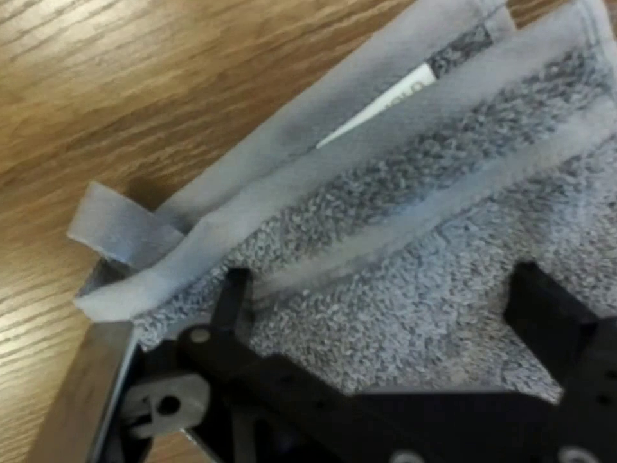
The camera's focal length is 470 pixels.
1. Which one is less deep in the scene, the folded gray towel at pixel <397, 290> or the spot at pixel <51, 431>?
That would be the spot at pixel <51, 431>.
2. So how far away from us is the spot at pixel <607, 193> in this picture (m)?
0.151 m or so.
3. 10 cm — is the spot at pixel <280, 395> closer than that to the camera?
yes
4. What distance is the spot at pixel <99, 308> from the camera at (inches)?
That's 6.0 in.
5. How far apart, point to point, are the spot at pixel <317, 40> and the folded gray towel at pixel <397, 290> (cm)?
About 8.4 cm.
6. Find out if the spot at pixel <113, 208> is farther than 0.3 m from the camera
no
